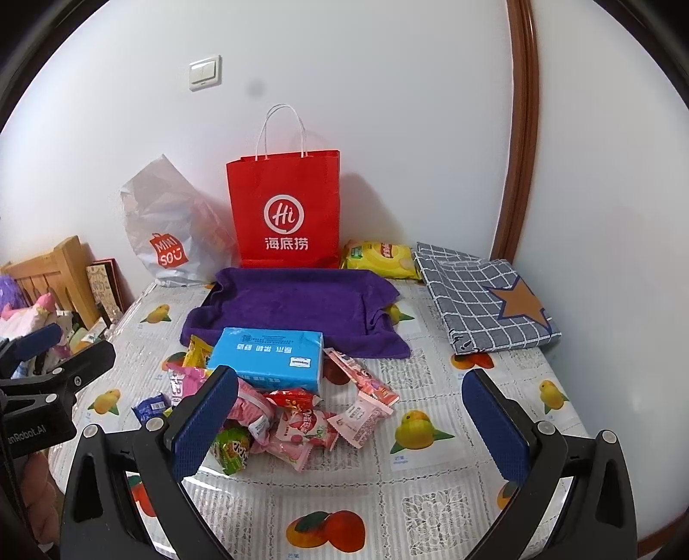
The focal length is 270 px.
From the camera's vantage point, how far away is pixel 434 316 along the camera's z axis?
0.500m

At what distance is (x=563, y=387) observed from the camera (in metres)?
0.396

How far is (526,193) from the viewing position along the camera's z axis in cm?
54.9

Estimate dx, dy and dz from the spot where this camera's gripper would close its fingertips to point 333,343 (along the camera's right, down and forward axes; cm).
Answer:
(-2.6, 3.9, 26.8)

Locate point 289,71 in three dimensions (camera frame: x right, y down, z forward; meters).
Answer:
(-0.138, -0.505, 0.437)

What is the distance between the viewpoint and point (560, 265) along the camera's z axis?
0.448m

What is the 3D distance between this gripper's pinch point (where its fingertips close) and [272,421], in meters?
0.208

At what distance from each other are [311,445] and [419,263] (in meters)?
0.420

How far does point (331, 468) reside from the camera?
25.8 cm

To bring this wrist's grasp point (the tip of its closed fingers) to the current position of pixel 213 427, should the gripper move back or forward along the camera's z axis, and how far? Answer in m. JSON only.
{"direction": "back", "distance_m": 0.048}

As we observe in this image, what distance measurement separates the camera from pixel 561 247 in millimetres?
440

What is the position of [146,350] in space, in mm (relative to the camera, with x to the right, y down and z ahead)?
(-382, 108, 383)

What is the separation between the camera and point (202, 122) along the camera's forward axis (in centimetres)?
47.8

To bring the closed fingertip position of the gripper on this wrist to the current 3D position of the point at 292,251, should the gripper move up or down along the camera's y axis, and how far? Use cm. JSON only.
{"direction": "up", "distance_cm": 12.5}

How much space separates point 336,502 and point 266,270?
46.4 cm

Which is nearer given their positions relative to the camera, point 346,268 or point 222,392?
point 222,392

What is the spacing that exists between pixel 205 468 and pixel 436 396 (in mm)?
326

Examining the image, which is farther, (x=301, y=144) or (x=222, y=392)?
(x=301, y=144)

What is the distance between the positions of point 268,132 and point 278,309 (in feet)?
1.348

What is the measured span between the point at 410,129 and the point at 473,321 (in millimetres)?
452

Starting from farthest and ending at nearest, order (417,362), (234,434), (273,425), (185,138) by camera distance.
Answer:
(185,138) > (417,362) > (273,425) > (234,434)

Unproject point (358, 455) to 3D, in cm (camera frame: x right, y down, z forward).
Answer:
(1.1, 19.3, 27.5)

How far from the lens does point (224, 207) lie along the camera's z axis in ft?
1.993

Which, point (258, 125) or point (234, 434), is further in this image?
point (258, 125)

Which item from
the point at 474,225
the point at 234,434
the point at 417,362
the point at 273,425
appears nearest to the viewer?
the point at 234,434

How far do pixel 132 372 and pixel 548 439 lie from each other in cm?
53.3

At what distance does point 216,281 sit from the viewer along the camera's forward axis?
1.712ft
